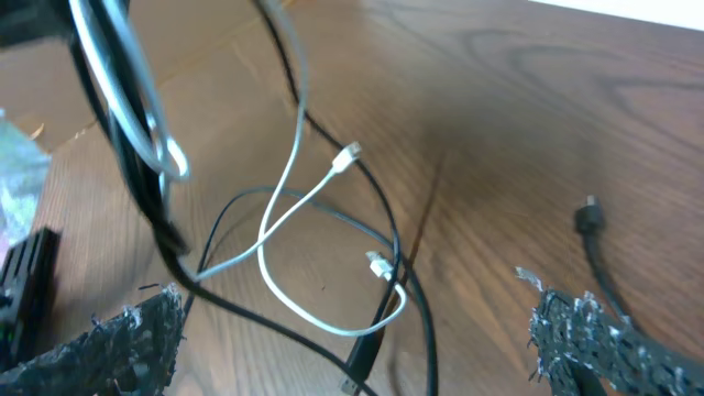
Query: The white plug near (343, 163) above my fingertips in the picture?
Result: yes
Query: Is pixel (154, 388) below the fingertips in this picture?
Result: yes
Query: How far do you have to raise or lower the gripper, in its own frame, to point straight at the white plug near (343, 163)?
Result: down by 0.056 metres
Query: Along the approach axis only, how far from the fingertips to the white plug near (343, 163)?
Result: 0.290 metres
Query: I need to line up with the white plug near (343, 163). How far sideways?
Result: left by 0.007 metres
